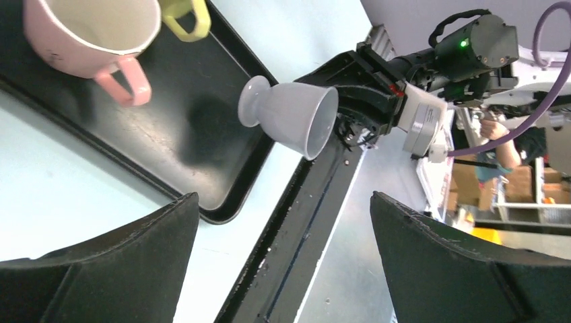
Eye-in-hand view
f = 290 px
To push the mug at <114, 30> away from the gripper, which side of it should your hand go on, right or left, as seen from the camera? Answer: right
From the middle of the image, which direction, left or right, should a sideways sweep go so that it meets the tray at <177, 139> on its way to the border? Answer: left
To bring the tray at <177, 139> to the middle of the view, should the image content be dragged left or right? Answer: right
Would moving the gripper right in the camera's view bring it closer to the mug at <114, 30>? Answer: no
